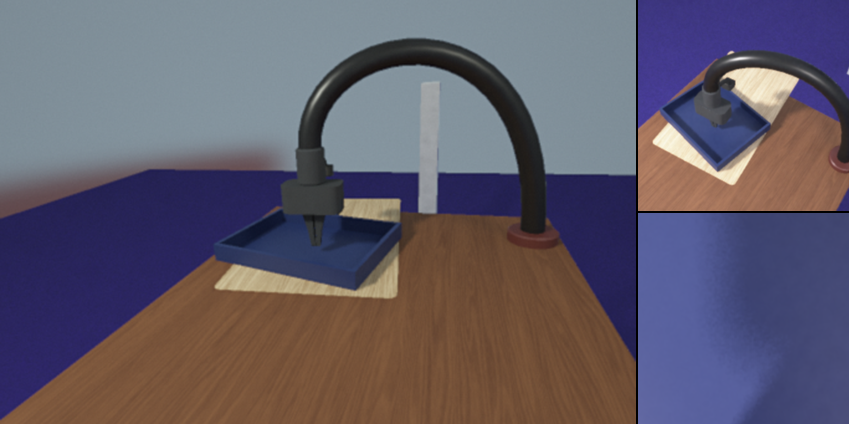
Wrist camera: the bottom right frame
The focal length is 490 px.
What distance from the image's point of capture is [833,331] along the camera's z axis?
136 millimetres

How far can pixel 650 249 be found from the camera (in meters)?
0.128

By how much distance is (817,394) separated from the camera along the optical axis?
0.137 meters

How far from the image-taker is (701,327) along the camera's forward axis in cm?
13.1

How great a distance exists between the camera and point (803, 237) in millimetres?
133

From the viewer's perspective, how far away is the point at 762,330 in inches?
5.25
